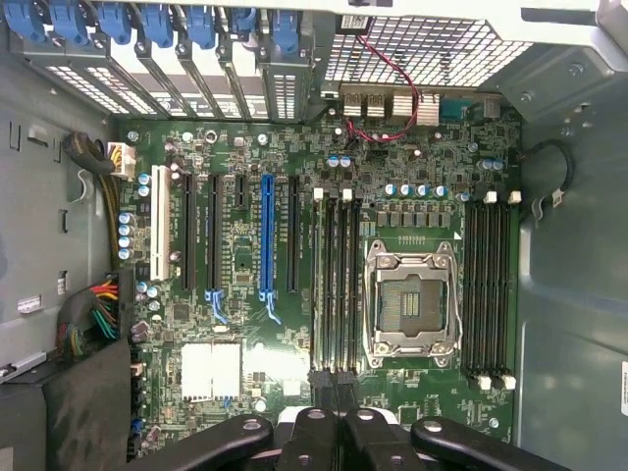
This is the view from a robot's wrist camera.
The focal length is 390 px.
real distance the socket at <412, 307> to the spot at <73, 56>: 0.279 m
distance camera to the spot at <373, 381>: 0.317 m
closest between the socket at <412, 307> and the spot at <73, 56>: the spot at <73, 56>
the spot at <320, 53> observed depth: 0.229 m
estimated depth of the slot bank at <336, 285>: 0.312 m
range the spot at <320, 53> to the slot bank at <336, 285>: 0.170 m
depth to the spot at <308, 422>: 0.095 m
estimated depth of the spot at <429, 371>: 0.319 m
